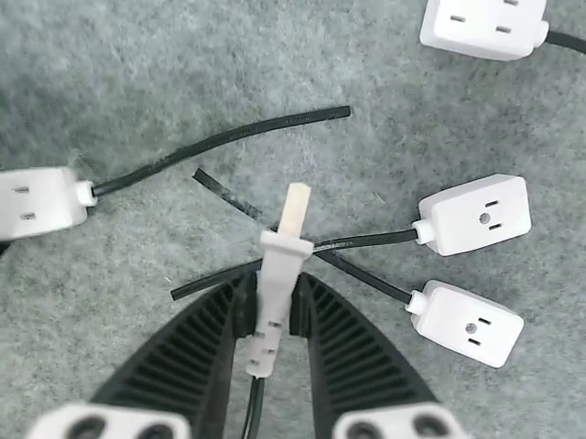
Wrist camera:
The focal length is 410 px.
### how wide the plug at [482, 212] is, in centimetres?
My estimate is 3.2 cm.

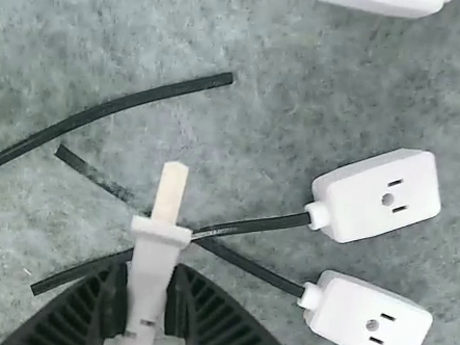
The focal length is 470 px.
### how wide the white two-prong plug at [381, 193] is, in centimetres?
My estimate is 3.2 cm.

